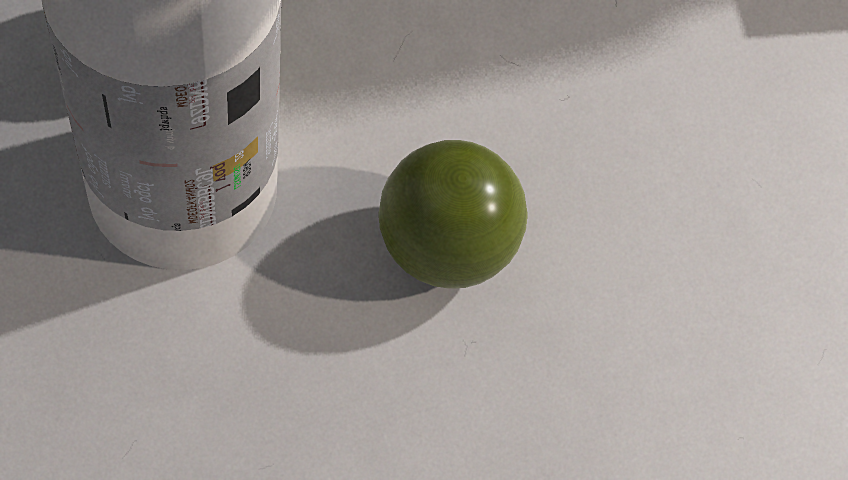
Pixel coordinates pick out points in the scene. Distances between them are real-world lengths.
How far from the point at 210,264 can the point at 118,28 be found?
18.9 cm

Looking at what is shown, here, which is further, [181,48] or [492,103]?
[492,103]

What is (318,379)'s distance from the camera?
62.4 centimetres

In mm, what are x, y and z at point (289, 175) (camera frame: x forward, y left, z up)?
(668, 64, 31)

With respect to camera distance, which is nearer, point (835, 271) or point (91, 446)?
point (91, 446)

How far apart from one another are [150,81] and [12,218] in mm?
176

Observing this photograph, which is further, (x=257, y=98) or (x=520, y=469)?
(x=520, y=469)

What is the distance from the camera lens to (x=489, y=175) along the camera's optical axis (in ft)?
1.99

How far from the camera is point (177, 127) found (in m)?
0.53

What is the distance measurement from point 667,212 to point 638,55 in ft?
0.30

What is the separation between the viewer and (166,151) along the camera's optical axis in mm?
544

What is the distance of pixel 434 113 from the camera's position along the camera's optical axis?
2.271ft

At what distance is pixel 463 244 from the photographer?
0.60m

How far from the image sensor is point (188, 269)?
641 millimetres

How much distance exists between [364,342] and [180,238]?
9.5cm

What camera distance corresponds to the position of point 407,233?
23.82 inches

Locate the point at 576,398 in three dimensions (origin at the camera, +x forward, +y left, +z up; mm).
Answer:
(633, -69, -71)

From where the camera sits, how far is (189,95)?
51.1cm

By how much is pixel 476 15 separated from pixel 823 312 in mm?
228

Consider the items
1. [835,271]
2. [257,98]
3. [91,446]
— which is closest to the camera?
[257,98]

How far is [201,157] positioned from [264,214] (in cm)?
9.3

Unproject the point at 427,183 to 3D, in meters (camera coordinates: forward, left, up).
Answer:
(0.602, -0.002, 0.024)

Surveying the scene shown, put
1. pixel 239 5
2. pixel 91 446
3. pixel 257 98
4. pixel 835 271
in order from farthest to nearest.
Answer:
pixel 835 271, pixel 91 446, pixel 257 98, pixel 239 5
